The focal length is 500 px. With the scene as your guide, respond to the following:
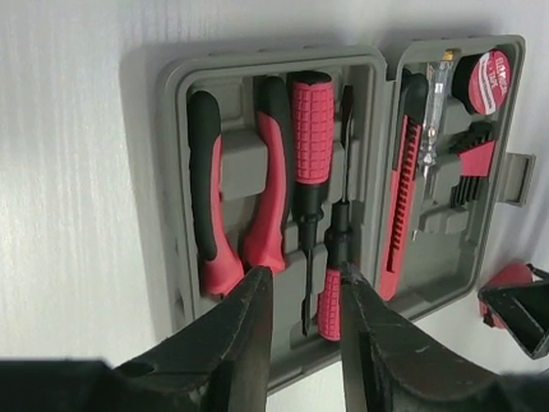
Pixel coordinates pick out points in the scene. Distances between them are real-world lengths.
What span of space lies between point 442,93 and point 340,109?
0.246ft

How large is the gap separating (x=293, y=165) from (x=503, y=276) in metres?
0.306

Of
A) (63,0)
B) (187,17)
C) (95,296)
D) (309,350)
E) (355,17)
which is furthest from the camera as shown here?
(309,350)

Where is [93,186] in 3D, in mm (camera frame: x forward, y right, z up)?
(221, -78, 8)

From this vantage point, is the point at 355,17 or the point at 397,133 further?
the point at 397,133

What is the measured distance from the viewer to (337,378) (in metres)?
0.374

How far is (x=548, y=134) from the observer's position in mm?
419

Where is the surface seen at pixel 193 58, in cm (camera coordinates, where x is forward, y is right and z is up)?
(22.4, -3.6, 6.6)

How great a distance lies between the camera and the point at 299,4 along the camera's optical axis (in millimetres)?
243

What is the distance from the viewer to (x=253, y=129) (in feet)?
0.798

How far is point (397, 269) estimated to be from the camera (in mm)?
342

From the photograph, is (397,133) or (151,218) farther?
(397,133)

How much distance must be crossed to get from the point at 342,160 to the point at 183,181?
0.316 ft

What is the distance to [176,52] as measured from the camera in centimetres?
22.0

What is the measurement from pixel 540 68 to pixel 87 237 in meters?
0.348

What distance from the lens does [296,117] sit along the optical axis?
9.73 inches

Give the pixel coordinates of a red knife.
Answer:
(404, 200)

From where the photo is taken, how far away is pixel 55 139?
0.674 feet
